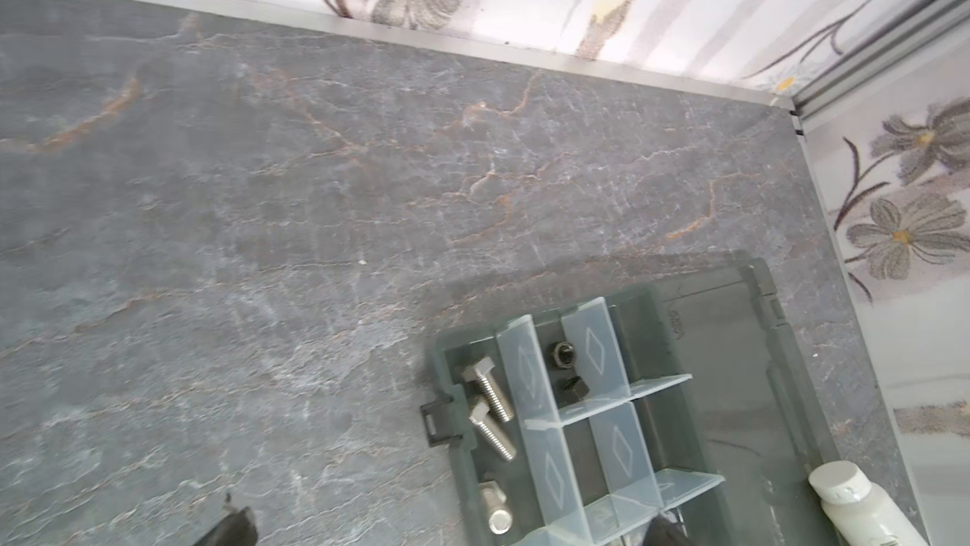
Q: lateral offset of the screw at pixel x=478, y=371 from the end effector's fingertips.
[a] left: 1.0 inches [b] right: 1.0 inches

b

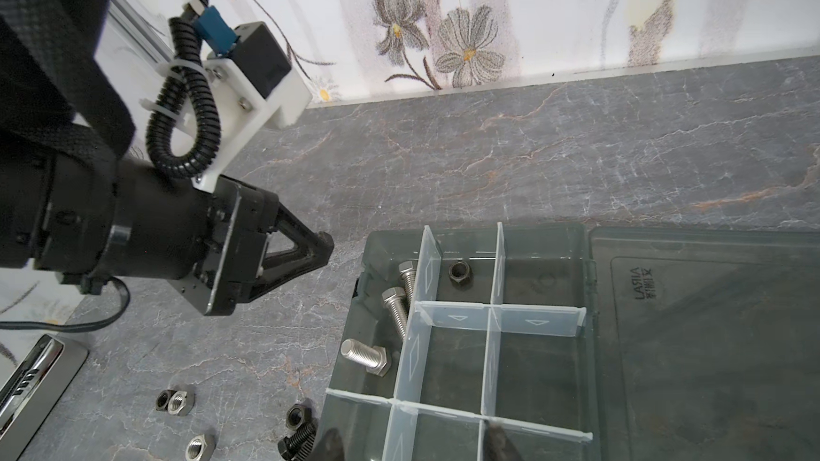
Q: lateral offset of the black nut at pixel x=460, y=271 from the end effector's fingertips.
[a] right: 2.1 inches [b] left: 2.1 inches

a

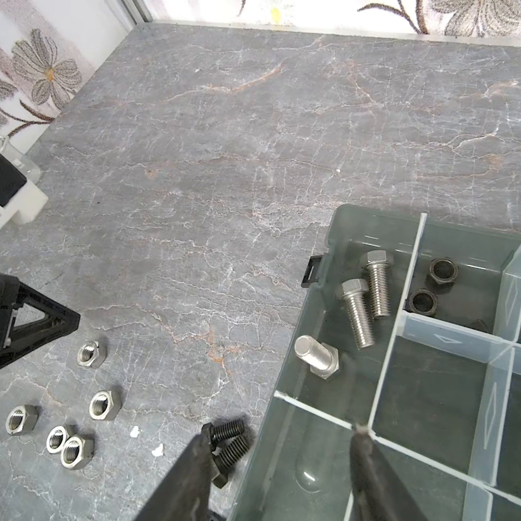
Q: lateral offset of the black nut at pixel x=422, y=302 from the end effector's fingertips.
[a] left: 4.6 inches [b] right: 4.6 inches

b

